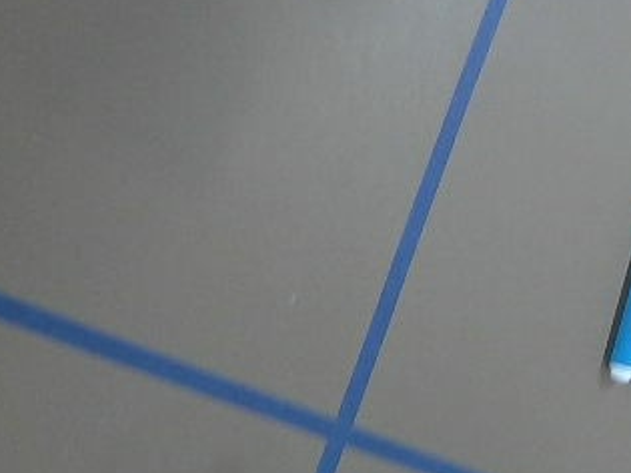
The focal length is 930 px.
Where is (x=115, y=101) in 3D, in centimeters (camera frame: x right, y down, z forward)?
(-9.0, -6.1, 44.2)

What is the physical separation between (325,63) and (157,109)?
0.093 metres

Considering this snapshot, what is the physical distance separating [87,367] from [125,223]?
0.066 meters

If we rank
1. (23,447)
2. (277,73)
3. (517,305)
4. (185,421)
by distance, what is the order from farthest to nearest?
(517,305) > (277,73) > (185,421) > (23,447)

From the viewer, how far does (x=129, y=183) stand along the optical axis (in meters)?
0.440

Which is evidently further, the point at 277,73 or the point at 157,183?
the point at 277,73

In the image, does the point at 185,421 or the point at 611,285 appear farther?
the point at 611,285

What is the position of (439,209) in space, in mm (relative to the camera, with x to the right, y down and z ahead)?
(68, -15, 508)

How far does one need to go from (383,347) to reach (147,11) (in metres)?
0.201

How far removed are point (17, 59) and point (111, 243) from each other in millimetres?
89

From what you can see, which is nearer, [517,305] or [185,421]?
[185,421]

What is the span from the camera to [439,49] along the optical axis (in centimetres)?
51.9

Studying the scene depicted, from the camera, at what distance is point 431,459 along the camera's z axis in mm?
488

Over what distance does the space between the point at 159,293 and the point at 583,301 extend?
10.05 inches

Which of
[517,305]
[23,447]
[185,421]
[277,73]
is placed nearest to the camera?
[23,447]

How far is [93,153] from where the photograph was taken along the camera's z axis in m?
0.435

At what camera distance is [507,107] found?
536mm

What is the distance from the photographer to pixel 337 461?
0.465 m

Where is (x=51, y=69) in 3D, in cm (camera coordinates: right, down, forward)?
(-11.5, -7.4, 43.2)

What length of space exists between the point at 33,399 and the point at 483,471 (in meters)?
0.236

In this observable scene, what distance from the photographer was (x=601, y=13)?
570mm

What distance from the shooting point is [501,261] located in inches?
20.57

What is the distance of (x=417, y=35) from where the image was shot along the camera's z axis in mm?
514
